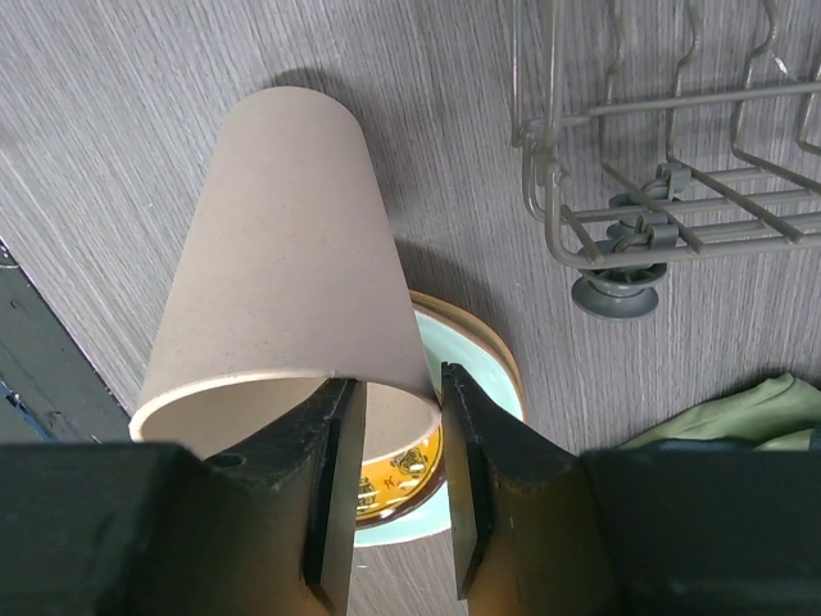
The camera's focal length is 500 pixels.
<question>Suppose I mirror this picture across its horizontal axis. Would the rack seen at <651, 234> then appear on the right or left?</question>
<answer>Right.</answer>
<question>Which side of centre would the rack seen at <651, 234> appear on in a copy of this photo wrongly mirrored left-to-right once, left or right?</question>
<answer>Left.</answer>
